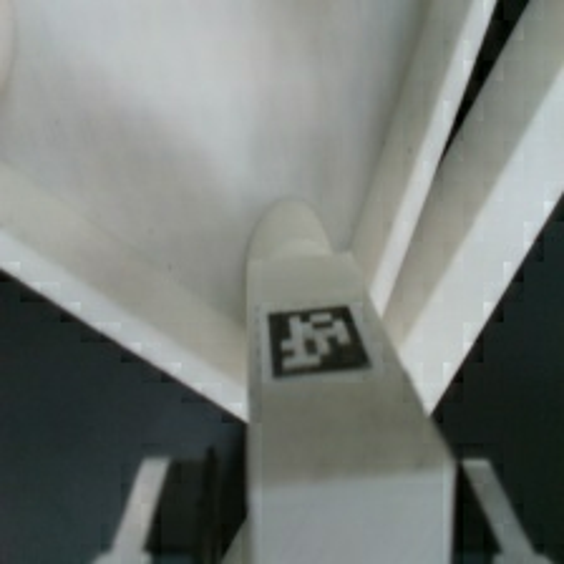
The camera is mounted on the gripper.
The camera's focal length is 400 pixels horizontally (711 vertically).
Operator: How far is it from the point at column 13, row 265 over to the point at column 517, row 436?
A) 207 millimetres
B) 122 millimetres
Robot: A
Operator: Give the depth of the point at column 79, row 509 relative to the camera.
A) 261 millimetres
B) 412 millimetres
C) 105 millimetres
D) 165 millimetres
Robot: D
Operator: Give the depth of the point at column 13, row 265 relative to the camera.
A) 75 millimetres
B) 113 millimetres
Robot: B
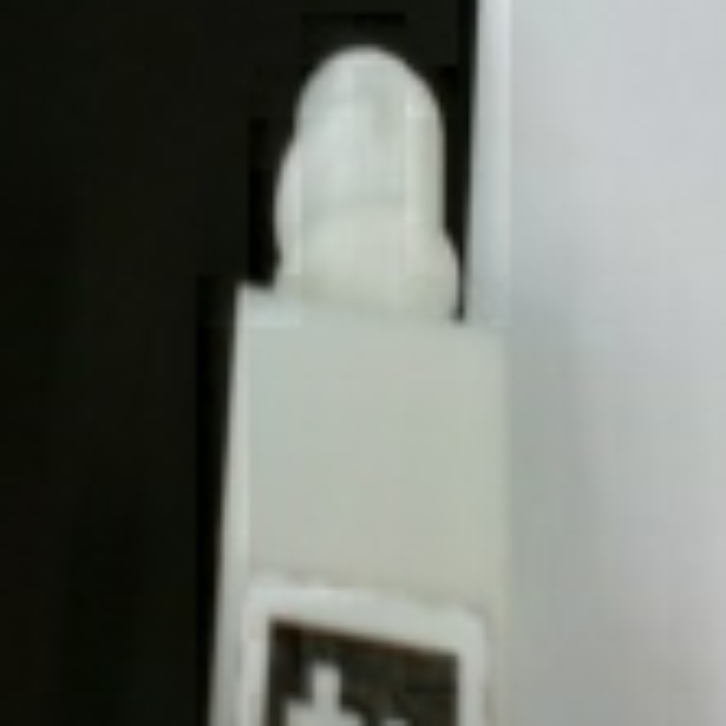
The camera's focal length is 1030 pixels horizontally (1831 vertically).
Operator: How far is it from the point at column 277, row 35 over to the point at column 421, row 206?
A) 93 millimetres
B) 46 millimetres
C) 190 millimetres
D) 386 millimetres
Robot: B
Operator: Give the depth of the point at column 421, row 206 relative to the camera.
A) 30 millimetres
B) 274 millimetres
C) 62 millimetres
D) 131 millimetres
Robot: D
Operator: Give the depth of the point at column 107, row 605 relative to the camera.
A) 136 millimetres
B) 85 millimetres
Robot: A
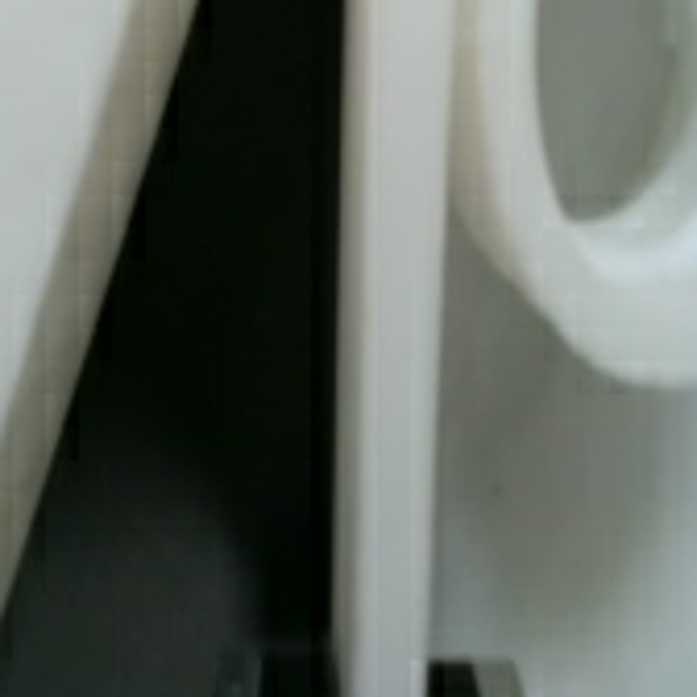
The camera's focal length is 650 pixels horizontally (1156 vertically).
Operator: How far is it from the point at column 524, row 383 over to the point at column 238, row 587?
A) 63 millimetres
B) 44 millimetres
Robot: B
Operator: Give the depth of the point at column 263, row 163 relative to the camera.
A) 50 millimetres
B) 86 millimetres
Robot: B
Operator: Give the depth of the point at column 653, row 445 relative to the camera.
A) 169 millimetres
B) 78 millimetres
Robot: B
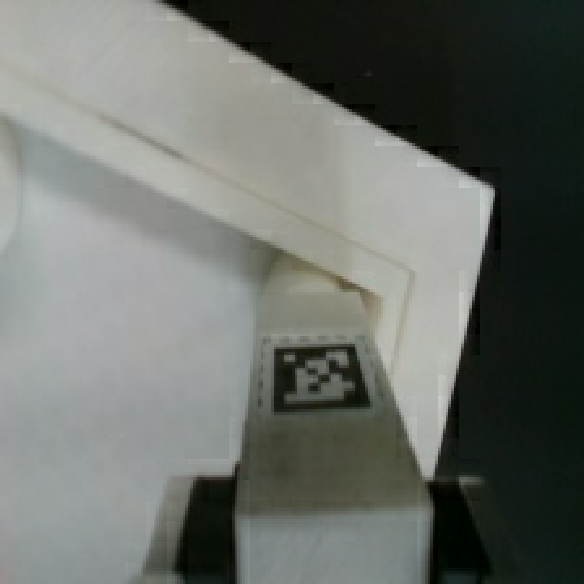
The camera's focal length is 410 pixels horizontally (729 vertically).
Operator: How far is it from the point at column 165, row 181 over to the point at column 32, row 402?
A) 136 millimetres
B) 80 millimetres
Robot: B
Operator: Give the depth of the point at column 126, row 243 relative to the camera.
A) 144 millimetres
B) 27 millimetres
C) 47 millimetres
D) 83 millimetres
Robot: A
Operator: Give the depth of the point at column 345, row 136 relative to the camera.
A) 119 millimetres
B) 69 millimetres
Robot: A
